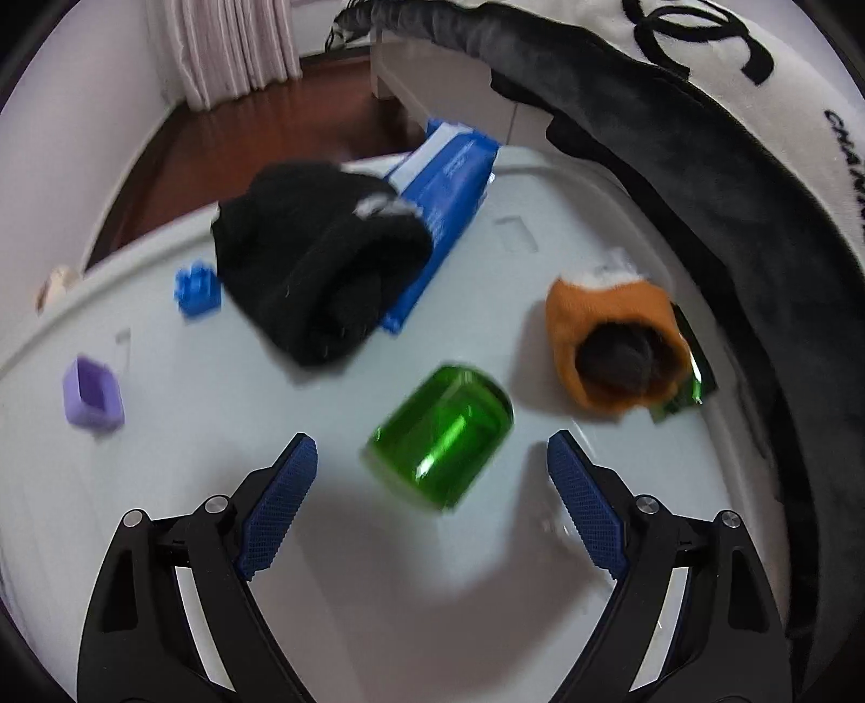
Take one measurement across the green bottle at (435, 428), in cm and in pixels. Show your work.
True size ≈ 3.5 cm
Edges: (401, 403), (486, 465)
Size in the image = sqrt((486 - 401)^2 + (465 - 403)^2) = 105 px
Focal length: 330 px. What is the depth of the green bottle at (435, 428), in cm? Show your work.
Depth = focal length * true size / size in the image = 330 * 3.5 / 105 = 11.0 cm
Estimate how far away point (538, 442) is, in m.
0.123
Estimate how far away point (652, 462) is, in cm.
12.0
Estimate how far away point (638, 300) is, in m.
0.091
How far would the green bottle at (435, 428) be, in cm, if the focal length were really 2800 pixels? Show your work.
Depth = focal length * true size / size in the image = 2800 * 3.5 / 105 = 93.3 cm
